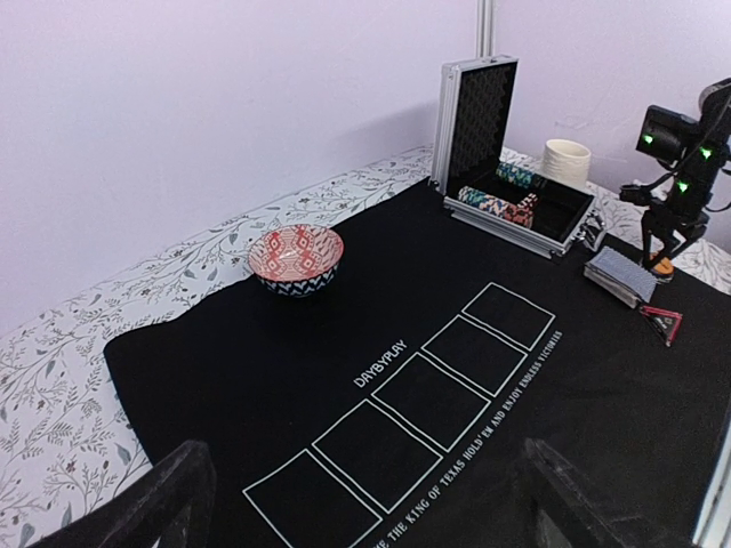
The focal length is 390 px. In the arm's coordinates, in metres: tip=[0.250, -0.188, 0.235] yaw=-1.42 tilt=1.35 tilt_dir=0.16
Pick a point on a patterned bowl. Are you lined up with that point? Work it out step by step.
Patterned bowl: at (292, 259)
Going straight down, the gripper lands: below the picture
Error right in the picture ≈ -0.099 m
Error up in the picture ≈ 0.370 m
Picture right, in the arm's axes = (cos(yaw), sin(yaw)) = (cos(-1.42), sin(-1.42)) = (0.150, -0.989)
Picture up, in the arm's axes = (-sin(yaw), cos(yaw)) = (0.989, 0.150)
Move = error right × picture right + error up × picture up = -0.099 × (0.150, -0.989) + 0.370 × (0.989, 0.150) = (0.351, 0.153) m
Target = tip + move = (0.250, -0.188) + (0.351, 0.153) = (0.601, -0.035) m
Length of the move = √(0.351² + 0.153²) = 0.383 m
Lined up (within 0.02 m)? 0.383 ≥ 0.02, so no
